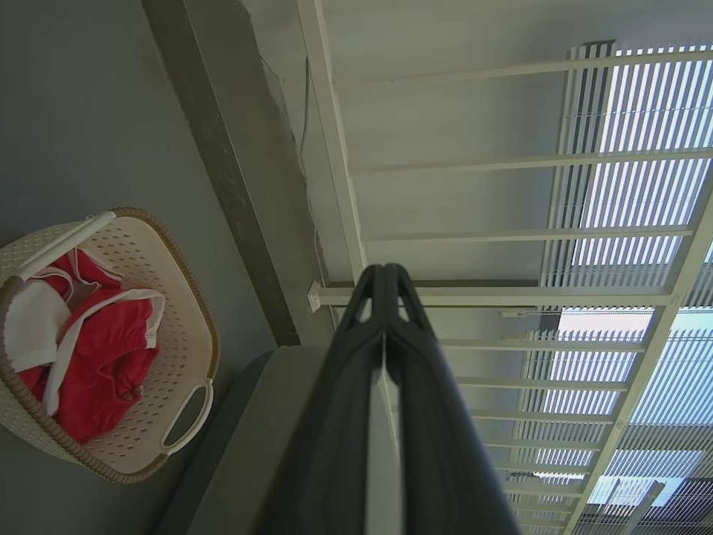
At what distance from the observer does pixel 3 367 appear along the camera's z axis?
0.280 meters

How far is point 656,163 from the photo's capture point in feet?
2.473

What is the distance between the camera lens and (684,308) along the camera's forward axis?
1.039 metres

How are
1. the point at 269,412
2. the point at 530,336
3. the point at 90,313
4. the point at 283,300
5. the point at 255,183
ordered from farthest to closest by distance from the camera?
the point at 530,336 → the point at 283,300 → the point at 255,183 → the point at 269,412 → the point at 90,313

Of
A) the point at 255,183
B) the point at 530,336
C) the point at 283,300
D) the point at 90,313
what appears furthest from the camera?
the point at 530,336

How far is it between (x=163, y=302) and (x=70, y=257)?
11.6cm

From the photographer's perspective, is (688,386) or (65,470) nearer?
(65,470)

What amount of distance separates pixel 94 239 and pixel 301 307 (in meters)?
0.627

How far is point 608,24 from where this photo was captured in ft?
2.308

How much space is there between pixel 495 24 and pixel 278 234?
2.251ft

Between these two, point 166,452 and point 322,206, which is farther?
point 322,206

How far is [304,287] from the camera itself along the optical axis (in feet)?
3.503

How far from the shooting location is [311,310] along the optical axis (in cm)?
111.2

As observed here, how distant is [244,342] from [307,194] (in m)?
0.478

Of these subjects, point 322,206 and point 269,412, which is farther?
point 322,206

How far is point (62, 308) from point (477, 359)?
3.707 feet

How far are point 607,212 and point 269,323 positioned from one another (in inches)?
35.58

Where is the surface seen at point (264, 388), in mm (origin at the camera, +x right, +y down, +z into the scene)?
(-178, 234, 716)

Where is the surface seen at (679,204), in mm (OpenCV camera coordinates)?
(755, -147, 791)

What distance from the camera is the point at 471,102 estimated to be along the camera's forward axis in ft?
2.940

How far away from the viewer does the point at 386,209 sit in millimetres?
1099

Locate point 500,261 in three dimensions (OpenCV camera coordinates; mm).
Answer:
(429, -18, 1058)

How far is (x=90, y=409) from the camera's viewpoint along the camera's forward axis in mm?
435
